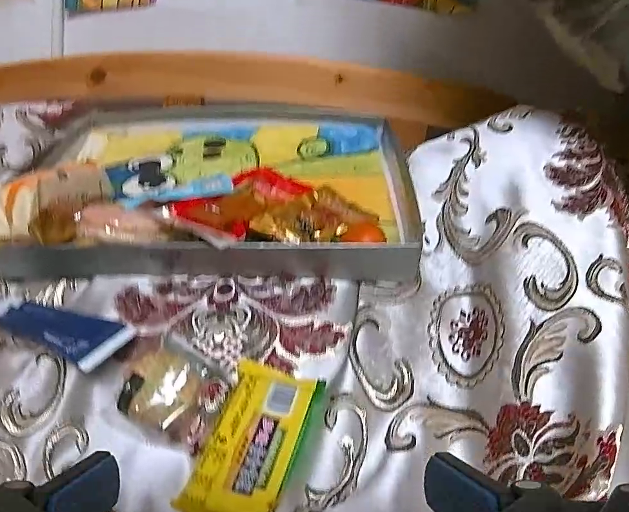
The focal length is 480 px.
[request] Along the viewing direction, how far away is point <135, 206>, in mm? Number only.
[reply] 349
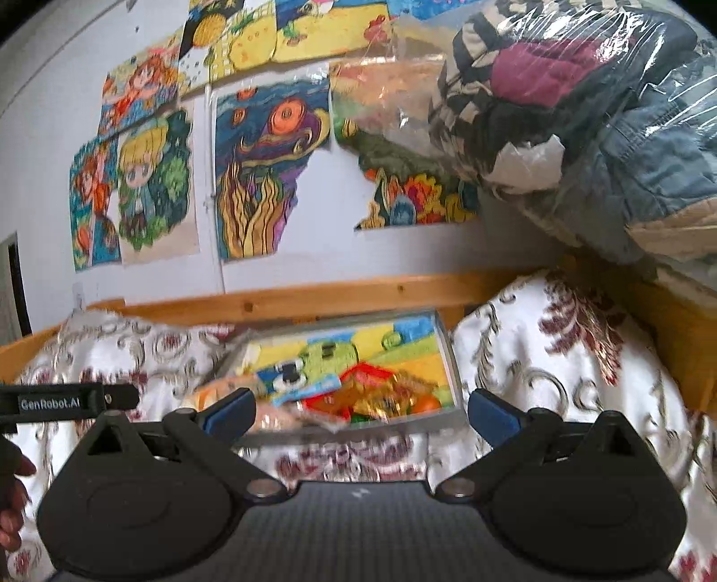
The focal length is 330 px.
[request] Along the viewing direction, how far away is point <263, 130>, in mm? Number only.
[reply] 584
